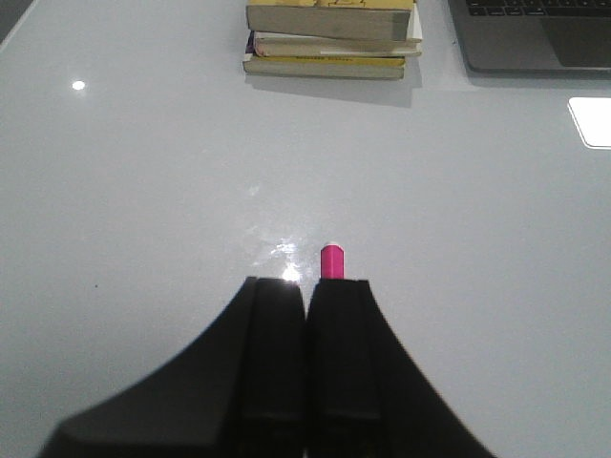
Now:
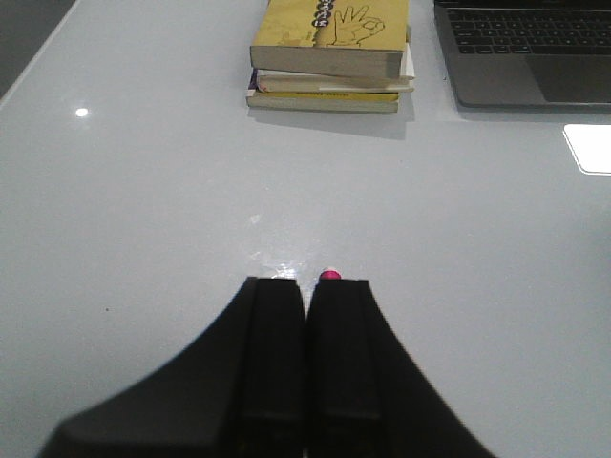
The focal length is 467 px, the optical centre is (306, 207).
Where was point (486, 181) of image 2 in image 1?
[497, 151]
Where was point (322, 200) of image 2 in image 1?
[323, 172]
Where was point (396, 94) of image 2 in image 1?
[402, 59]
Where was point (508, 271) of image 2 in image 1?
[519, 246]
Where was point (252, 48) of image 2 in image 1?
[249, 7]
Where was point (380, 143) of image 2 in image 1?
[385, 111]
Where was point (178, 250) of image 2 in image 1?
[171, 224]
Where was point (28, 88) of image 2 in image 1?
[13, 53]
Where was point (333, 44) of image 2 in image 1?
[336, 3]
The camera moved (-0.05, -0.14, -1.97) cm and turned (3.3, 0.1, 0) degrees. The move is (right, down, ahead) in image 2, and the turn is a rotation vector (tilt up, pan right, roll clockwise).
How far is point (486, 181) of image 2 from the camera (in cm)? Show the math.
Same point in image 1: (497, 151)
Lens distortion: small
With the camera's turn undone = (497, 151) rotated by (-3.3, -0.1, 0) degrees = (495, 178)
Disparity in x = 495 - 486 = 9 px, too small to triangulate
Estimated depth ≈ 41.2 cm
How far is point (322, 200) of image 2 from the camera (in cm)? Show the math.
Same point in image 1: (323, 172)
Lens distortion: small
With the camera's turn undone = (323, 172) rotated by (-3.3, -0.1, 0) degrees = (322, 199)
Disparity in y = 199 - 200 = -1 px, too small to triangulate
Estimated depth ≈ 39.9 cm
